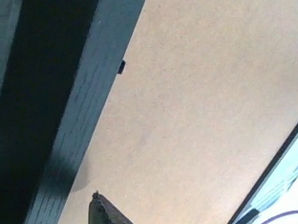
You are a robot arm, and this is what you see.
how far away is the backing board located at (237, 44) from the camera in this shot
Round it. 0.25m
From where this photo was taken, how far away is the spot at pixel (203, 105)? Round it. 0.26m
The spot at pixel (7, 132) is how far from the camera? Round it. 0.13m
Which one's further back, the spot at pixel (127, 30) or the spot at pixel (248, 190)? the spot at pixel (248, 190)
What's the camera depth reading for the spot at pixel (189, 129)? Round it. 0.27m
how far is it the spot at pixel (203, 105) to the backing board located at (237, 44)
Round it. 0.04m
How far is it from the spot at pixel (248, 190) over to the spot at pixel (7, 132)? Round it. 0.49m
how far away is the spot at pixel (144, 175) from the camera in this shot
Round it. 0.25m
